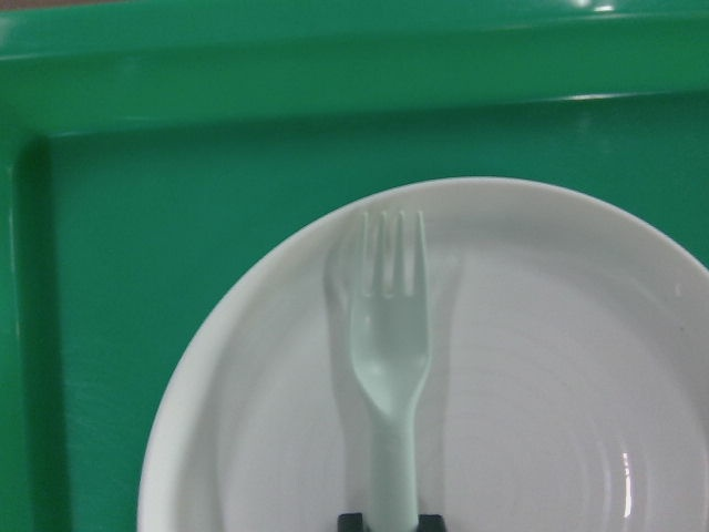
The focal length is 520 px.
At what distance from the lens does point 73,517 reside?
15.3 centimetres

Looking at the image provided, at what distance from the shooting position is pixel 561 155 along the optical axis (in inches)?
6.53

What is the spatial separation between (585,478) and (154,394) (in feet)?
0.436

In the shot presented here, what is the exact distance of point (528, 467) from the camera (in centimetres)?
15.5

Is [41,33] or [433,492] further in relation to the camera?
[433,492]

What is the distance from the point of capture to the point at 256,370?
15.0 cm

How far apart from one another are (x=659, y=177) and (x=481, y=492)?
11.5cm

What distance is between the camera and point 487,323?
157 mm

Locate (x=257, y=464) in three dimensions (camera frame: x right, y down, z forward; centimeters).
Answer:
(-2.9, 5.7, 15.1)

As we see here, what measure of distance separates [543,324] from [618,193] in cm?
5.0

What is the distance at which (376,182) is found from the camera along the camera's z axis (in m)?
0.163

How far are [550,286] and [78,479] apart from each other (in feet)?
0.505

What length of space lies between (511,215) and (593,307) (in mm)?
40

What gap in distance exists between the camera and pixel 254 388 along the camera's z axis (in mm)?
151

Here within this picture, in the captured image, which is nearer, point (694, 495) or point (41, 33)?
point (41, 33)

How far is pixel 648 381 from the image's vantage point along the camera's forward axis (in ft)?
0.516

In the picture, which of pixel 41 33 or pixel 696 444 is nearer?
pixel 41 33

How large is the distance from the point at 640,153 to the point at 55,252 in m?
0.187

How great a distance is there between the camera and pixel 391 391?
153 millimetres

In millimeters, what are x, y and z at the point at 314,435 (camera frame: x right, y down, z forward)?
(-12, 49, 152)

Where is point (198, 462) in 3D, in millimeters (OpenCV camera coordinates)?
(-45, 55, 147)
